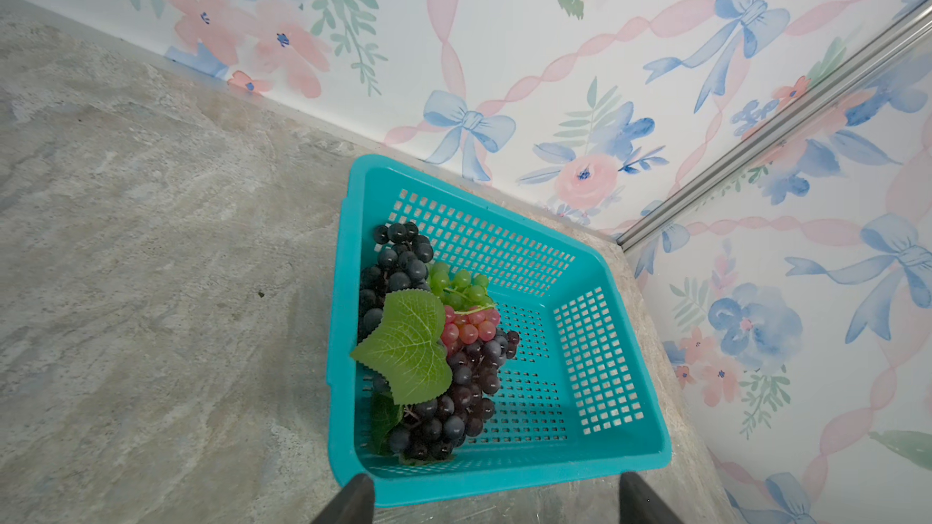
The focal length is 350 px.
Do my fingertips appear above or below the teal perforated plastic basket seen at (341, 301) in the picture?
below
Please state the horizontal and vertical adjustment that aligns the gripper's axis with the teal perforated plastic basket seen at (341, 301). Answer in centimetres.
left 10.3, down 2.5
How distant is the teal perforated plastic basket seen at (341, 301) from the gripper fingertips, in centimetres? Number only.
17.6
